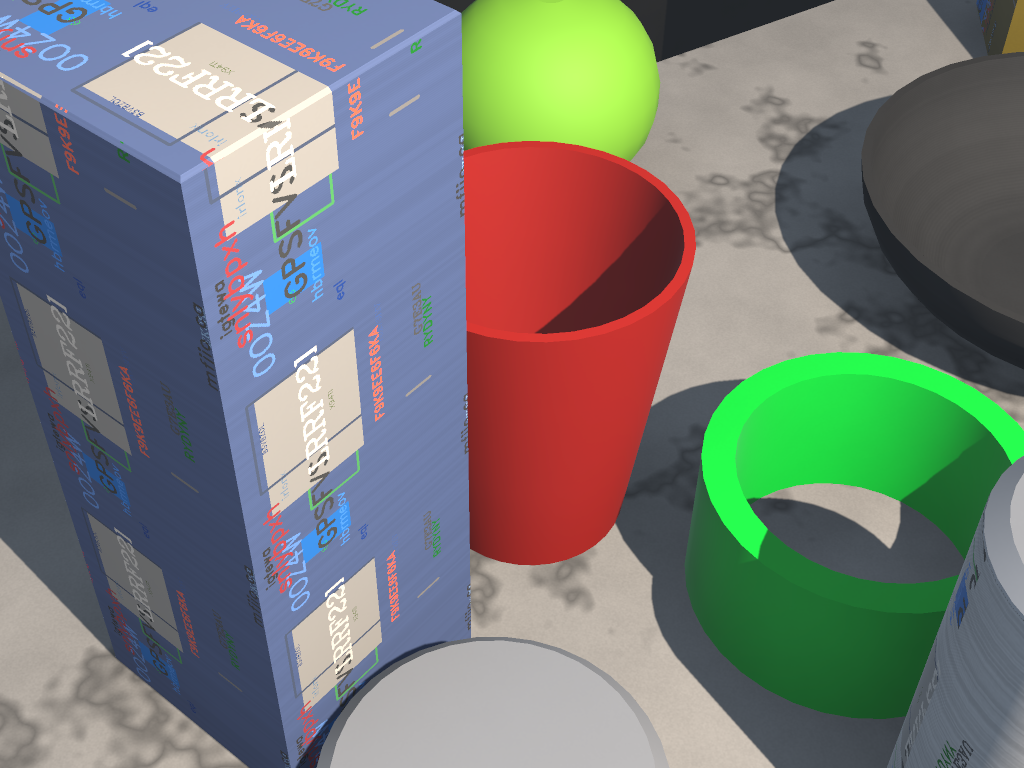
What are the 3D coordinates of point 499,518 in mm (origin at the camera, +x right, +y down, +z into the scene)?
(-4, 38, 405)

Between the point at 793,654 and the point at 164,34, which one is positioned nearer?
the point at 164,34

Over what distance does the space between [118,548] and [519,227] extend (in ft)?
0.484

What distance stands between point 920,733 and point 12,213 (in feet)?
0.734

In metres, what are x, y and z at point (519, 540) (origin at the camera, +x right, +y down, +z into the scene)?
(0.002, 0.045, 0.412)

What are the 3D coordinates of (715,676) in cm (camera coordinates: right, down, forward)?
(5.7, 8.1, 39.6)

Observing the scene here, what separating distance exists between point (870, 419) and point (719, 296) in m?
0.100

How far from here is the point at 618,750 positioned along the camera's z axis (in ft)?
1.114

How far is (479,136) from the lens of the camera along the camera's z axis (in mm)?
510

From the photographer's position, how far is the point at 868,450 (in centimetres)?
43.4

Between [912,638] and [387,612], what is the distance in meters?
0.133

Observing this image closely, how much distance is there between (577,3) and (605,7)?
1.1cm

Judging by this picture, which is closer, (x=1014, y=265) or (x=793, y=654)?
(x=793, y=654)

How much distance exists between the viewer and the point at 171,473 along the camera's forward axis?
0.970ft

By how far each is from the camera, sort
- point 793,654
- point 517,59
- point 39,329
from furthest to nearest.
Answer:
point 517,59
point 793,654
point 39,329

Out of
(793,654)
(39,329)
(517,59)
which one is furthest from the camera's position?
(517,59)

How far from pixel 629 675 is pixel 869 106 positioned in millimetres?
306

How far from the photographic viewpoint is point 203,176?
0.753 ft

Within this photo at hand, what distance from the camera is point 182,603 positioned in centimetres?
33.6

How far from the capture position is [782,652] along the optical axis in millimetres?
379

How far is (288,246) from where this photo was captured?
0.255 meters

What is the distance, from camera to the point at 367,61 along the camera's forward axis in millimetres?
251
